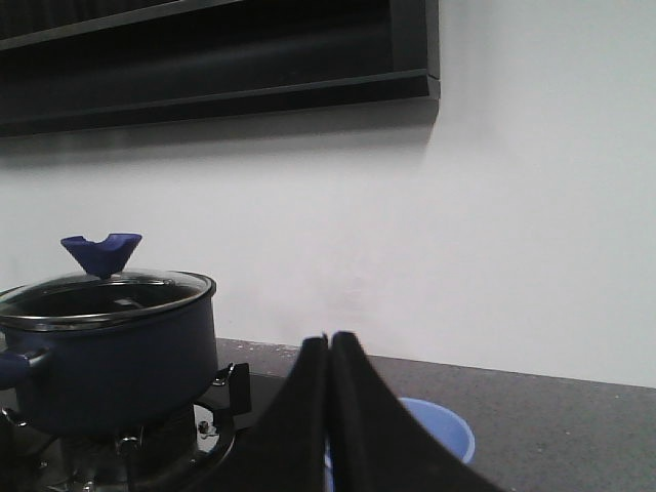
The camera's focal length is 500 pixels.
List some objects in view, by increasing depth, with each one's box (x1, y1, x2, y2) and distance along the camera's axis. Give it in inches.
- blue bowl: [325, 398, 476, 492]; 11.0 in
- dark blue cooking pot: [0, 235, 217, 436]; 13.8 in
- black wall shelf: [0, 0, 440, 136]; 24.8 in

